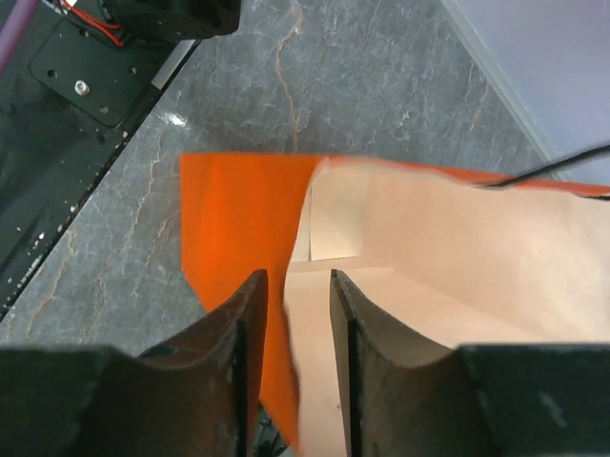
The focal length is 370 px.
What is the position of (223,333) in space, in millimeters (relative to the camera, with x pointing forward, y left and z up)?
(88, 19, -25)

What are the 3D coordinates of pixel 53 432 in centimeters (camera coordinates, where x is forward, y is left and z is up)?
(3.2, 2.2, -1.8)

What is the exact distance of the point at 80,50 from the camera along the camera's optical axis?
0.937 feet

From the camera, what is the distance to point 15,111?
27.8 cm

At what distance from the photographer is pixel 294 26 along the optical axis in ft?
1.202

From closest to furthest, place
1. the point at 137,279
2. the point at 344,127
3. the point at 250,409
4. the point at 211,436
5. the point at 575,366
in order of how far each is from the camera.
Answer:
the point at 575,366
the point at 211,436
the point at 250,409
the point at 137,279
the point at 344,127

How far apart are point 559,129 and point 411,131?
1.107 feet

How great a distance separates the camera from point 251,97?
0.359 metres

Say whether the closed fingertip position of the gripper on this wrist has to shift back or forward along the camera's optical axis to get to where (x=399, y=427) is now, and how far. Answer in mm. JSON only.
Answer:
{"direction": "back", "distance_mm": 89}

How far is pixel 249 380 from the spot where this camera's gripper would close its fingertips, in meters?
0.045

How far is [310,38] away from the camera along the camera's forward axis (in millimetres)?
376

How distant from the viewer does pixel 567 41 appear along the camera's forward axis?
47.2 centimetres

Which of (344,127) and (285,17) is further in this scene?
(344,127)

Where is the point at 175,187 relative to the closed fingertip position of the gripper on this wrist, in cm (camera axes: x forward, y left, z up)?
(19.4, 11.6, 6.0)

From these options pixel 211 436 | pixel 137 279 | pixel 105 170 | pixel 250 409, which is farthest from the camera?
pixel 137 279

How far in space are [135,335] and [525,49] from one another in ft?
1.998

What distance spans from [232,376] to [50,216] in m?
0.286

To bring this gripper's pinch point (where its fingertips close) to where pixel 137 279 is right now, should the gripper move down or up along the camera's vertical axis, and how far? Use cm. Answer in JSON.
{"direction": "down", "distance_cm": 2.6}

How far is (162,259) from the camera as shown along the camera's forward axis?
349mm

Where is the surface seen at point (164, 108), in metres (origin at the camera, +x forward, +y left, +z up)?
(0.326, 0.122, 0.107)

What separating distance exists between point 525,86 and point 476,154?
16.4 centimetres

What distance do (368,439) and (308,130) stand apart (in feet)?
1.130

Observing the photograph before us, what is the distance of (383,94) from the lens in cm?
42.8

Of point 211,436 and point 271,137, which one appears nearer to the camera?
point 211,436

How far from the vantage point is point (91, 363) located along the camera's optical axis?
0.038m

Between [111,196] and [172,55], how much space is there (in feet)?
0.437

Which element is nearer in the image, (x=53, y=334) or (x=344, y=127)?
(x=53, y=334)
